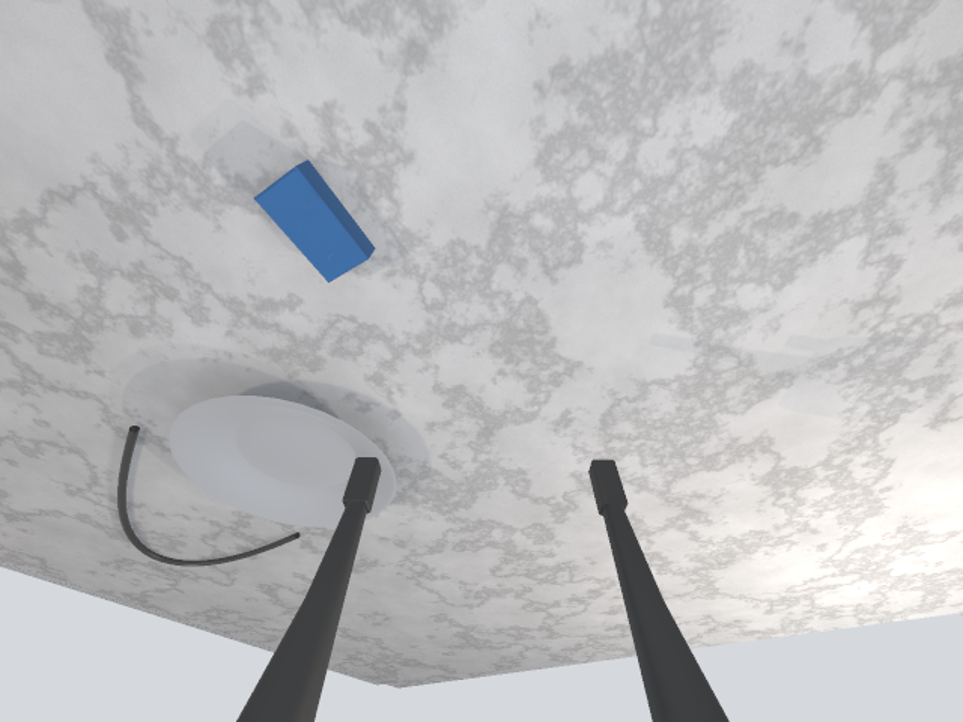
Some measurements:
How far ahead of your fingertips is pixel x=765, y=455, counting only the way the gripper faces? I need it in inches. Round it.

Looks like 5in.

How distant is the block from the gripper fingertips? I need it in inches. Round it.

approx 6in

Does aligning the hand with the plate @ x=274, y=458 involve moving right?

no

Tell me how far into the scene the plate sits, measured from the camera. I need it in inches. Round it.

13in, roughly.

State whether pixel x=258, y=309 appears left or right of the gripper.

I'd say left.

